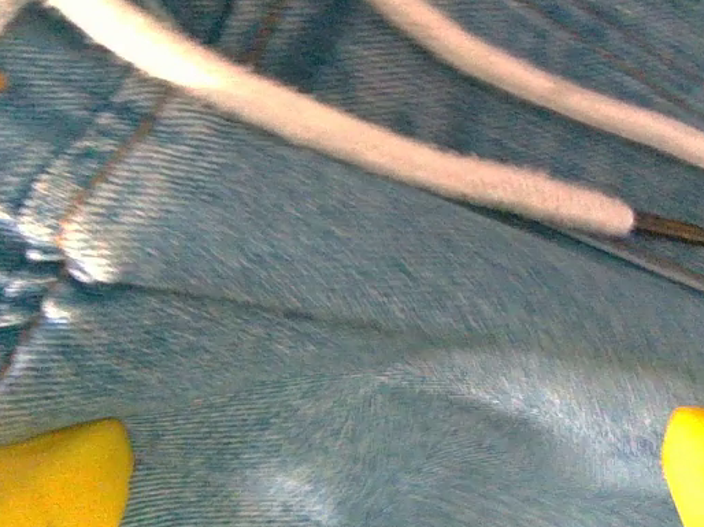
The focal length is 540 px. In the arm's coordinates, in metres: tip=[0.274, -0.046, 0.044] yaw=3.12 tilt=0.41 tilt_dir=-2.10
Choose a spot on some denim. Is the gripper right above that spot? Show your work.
Denim: at (356, 370)
Going straight down, the gripper lands at: (387, 436)
Error right in the picture ≈ -0.005 m
Error up in the picture ≈ 0.014 m
Picture right, in the arm's axes = (cos(yaw), sin(yaw)) = (cos(3.12), sin(3.12)) = (-1.000, 0.022)
Picture up, in the arm's axes = (-sin(yaw), cos(yaw)) = (-0.022, -1.000)
Move = error right × picture right + error up × picture up = -0.005 × (-1.000, 0.022) + 0.014 × (-0.022, -1.000) = (0.005, -0.014) m
New position = tip + move = (0.274, -0.046) + (0.005, -0.014) = (0.279, -0.060) m
Length of the move = √(0.005² + (-0.014)²) = 0.015 m
Lined up (within 0.02 m)? 0.015 < 0.02, so yes
